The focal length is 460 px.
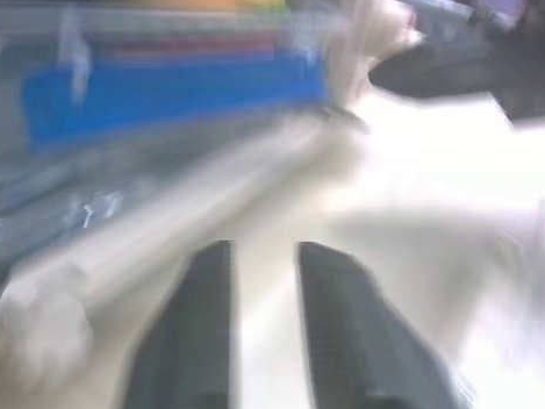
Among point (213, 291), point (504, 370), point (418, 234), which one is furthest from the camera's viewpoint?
point (418, 234)

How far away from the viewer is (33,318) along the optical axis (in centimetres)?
12.7

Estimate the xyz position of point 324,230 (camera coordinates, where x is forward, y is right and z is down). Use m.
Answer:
(0.249, 0.028, 0.014)

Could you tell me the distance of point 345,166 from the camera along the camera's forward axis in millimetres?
317

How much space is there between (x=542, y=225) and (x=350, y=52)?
0.170 metres

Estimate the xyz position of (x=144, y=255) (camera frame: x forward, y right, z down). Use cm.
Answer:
(16.9, -4.8, 1.9)

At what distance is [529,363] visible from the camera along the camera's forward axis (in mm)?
201

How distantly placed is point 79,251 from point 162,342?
9.8cm

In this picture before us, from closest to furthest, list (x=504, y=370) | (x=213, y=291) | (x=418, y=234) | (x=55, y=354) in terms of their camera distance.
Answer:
(x=213, y=291), (x=55, y=354), (x=504, y=370), (x=418, y=234)

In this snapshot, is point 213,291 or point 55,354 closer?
point 213,291

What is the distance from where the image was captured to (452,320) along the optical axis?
0.211m

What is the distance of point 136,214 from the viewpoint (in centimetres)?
17.7

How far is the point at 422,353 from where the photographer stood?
6.7cm

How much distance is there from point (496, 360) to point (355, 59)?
223mm

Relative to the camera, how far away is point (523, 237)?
0.919 ft

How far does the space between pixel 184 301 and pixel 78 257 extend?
91mm

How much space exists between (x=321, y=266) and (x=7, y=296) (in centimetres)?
9.4

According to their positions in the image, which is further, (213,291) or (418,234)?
(418,234)

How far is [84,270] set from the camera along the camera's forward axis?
0.478ft

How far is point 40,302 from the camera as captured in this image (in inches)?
5.04

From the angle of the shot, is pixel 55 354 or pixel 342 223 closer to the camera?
pixel 55 354

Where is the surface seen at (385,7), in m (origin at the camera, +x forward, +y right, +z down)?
(0.326, 0.076, -0.135)

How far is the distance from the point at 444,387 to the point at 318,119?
0.276 metres
